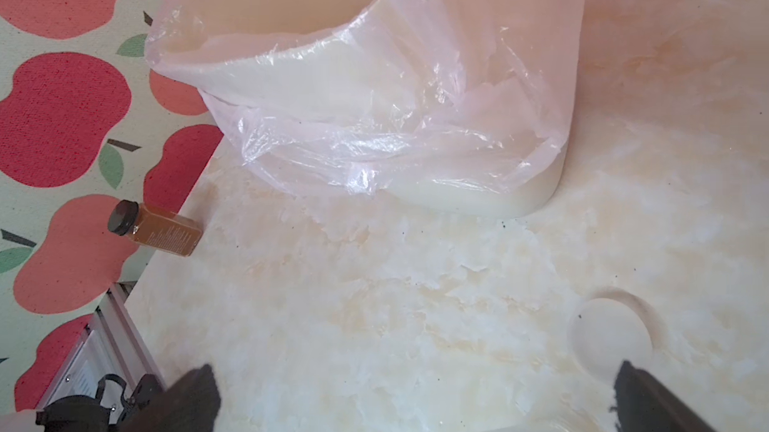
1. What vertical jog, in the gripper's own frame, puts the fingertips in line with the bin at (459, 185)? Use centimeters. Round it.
down: 3 cm
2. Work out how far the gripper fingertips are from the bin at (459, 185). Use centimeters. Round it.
14 cm
